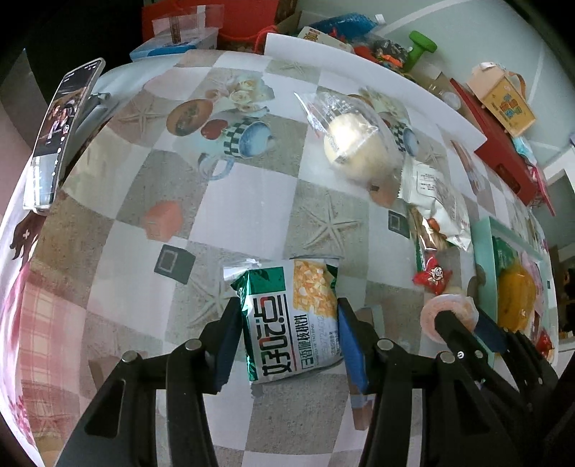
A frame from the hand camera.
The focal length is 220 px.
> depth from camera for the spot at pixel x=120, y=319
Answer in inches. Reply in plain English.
The spot at pixel x=120, y=319 sits 4.2 in from the camera.
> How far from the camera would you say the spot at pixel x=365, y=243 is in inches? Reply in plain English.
The camera's distance to the spot at pixel x=365, y=243 comes out to 6.2 in.
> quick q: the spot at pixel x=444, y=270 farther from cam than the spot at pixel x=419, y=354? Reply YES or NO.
YES.
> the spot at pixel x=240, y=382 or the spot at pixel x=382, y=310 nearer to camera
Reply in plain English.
Checking the spot at pixel x=240, y=382 against the spot at pixel x=382, y=310, the one with less depth is the spot at pixel x=240, y=382.
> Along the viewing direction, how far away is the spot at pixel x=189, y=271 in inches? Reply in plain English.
The spot at pixel x=189, y=271 sits 5.0 in from the camera.
